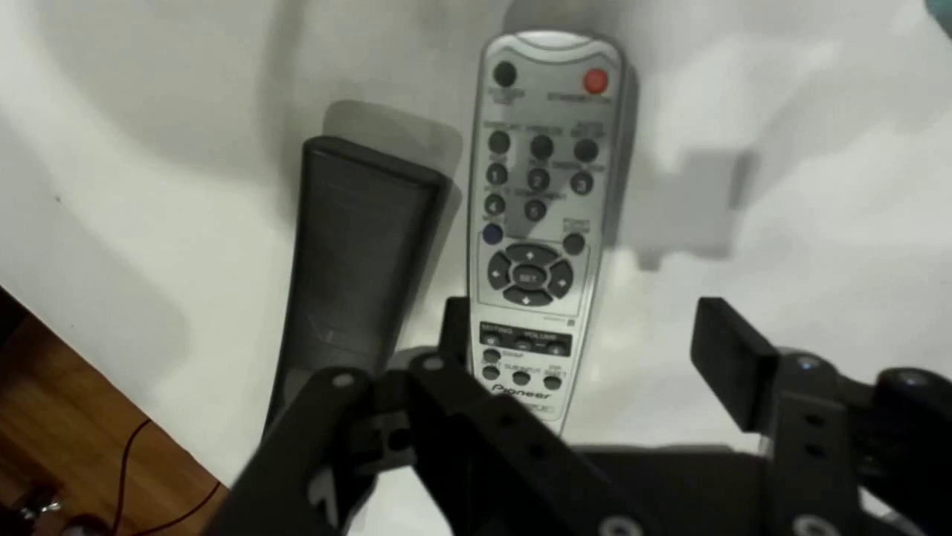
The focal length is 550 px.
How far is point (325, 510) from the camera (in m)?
0.088
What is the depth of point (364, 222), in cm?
20.4
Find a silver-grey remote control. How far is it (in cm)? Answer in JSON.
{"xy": [553, 73], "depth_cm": 16.0}
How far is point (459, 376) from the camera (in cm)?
11.6
